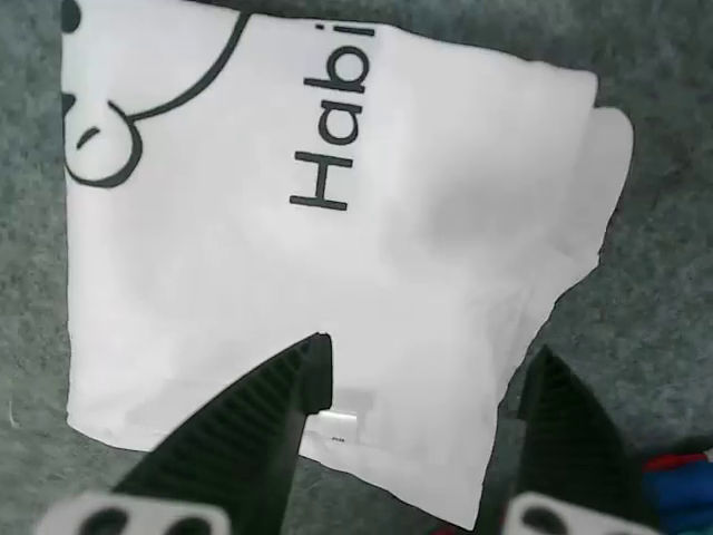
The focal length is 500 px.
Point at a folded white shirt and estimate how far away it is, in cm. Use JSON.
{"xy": [334, 213], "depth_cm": 17.6}
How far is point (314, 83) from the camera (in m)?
0.161
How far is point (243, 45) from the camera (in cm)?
15.8
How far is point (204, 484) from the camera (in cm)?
8.0
